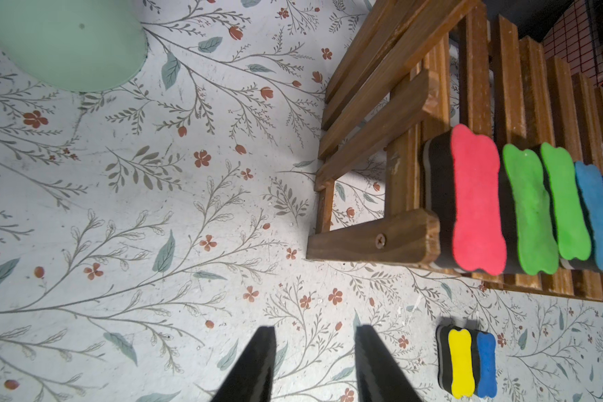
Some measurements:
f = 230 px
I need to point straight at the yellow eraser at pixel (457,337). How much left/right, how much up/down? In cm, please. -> That's 18.0 cm to the right and 17.6 cm down.
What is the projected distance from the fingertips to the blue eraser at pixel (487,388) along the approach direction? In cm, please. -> Around 9.8 cm to go.
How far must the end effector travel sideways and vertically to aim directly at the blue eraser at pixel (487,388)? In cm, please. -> Slide 21.9 cm to the right and 23.1 cm down.
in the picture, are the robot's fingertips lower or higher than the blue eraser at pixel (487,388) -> The robot's fingertips are higher in the picture.
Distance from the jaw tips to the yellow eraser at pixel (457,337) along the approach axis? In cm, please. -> It's 12.3 cm.
